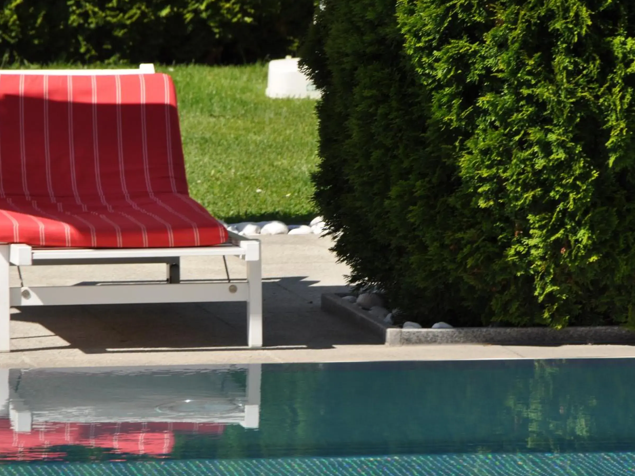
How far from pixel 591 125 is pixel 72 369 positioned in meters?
2.59

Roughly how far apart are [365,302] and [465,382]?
10.4 ft

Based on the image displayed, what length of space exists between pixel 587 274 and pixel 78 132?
11.8 ft

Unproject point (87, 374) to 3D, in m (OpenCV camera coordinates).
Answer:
(-1.00, 0.59, 10.60)

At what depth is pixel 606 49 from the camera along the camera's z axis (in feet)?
35.9

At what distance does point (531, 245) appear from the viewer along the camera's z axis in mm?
11365

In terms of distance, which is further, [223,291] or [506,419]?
[223,291]

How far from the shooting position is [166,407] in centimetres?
951

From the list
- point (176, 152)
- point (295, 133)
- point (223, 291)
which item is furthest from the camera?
point (295, 133)

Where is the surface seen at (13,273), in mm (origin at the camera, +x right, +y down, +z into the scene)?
(-1911, 222, 15395)

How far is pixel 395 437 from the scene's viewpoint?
8.76m

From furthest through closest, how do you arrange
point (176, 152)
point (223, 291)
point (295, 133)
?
point (295, 133) → point (176, 152) → point (223, 291)

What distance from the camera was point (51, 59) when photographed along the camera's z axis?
33.2 m

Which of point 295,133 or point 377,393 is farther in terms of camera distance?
point 295,133

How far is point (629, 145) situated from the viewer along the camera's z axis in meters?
11.0

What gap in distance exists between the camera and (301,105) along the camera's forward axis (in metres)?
29.6

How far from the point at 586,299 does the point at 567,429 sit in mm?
2963

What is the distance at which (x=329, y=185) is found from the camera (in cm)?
1377

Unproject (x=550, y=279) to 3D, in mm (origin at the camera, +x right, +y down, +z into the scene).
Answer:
(1096, 193, 11506)

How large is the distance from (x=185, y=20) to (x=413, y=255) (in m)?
22.0

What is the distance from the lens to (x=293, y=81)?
3034cm

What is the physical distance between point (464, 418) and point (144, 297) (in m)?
2.48
